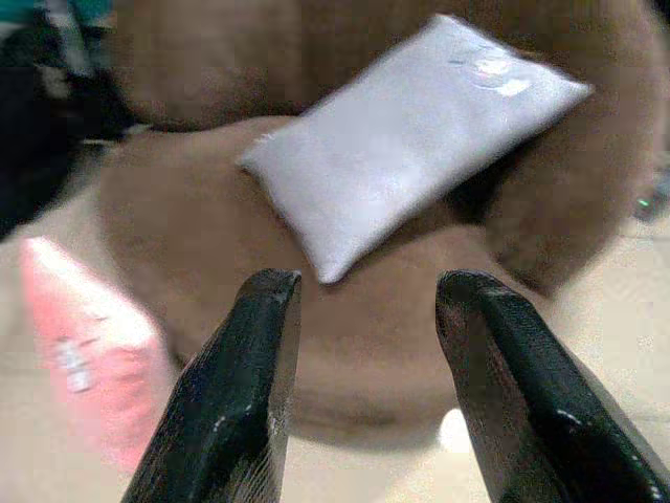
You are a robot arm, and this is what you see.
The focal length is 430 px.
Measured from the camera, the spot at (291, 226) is 58.9 centimetres away.
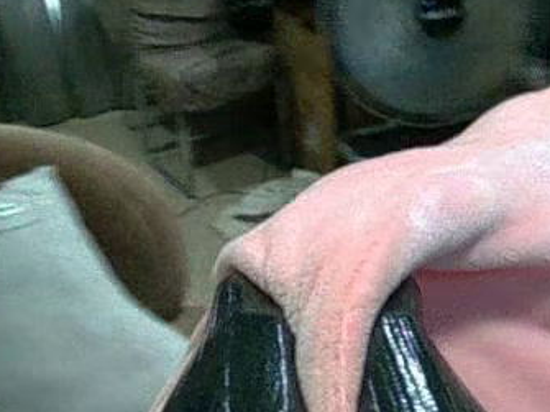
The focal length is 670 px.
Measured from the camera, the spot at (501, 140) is 14.8 centimetres away.
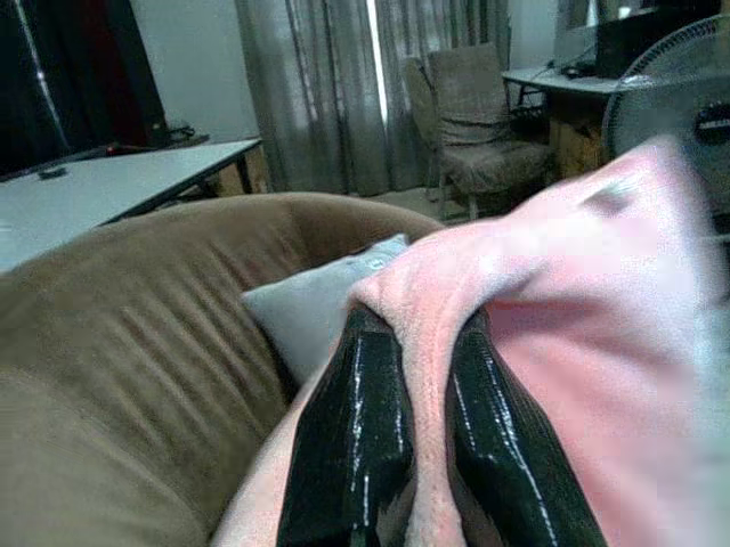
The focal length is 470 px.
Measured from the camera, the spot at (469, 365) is 7.0 centimetres away.
